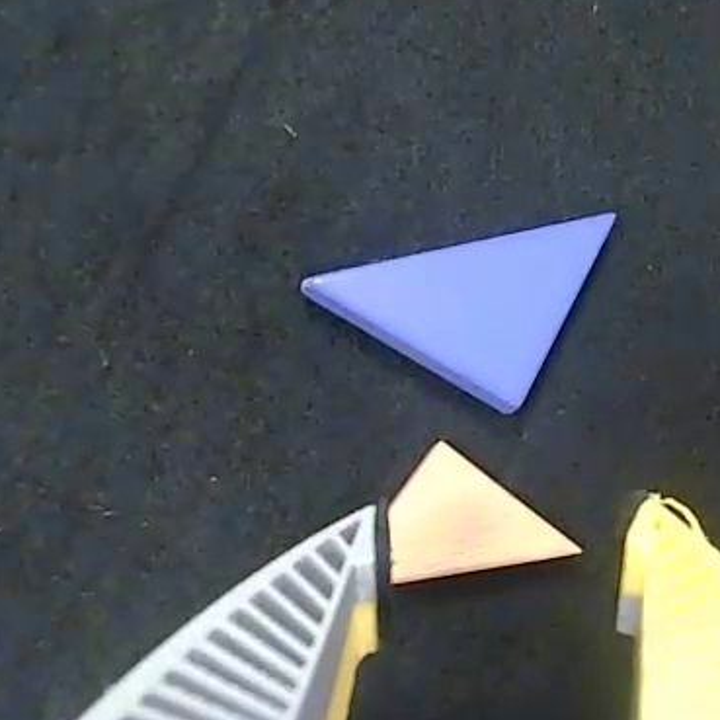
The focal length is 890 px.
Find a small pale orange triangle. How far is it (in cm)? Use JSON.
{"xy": [467, 525], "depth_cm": 17.5}
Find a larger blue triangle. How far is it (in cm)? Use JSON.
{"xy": [467, 305], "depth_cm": 17.8}
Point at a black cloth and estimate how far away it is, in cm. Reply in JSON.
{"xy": [67, 178], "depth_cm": 17.0}
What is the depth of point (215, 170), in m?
0.178
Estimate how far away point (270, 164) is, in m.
0.180
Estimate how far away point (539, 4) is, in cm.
20.3
